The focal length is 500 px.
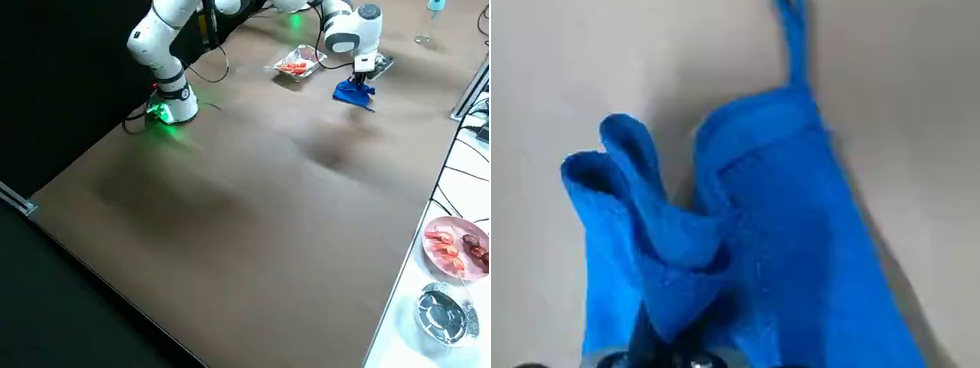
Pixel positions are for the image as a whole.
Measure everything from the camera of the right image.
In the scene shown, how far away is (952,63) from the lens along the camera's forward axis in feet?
0.536

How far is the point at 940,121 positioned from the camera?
16.9 cm

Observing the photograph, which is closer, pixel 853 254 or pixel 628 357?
pixel 628 357

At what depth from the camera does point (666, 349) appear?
0.134 meters

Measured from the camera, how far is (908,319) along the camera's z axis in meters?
0.192

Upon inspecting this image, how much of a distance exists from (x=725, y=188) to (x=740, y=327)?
0.043 m

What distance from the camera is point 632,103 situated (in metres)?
0.191

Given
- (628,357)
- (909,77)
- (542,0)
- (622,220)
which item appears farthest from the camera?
(542,0)

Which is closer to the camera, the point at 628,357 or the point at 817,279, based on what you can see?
the point at 628,357

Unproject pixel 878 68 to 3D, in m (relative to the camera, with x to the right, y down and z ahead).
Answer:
(0.047, -0.039, 0.168)

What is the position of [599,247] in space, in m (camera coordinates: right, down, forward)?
(-0.043, 0.020, 0.158)

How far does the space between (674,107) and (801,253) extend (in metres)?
0.070

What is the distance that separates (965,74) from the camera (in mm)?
163

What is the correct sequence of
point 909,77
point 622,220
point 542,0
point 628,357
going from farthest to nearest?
point 542,0
point 909,77
point 622,220
point 628,357

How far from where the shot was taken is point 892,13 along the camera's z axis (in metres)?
0.162

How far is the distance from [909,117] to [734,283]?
0.080m

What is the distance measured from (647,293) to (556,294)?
4.39 inches

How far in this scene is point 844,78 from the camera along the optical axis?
0.563 ft

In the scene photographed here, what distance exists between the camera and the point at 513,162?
212mm

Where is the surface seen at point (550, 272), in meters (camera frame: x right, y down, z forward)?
(-0.083, 0.040, 0.225)

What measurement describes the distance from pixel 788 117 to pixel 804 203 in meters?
0.029

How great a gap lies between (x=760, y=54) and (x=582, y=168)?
7.3 centimetres

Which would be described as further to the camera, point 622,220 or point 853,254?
point 853,254
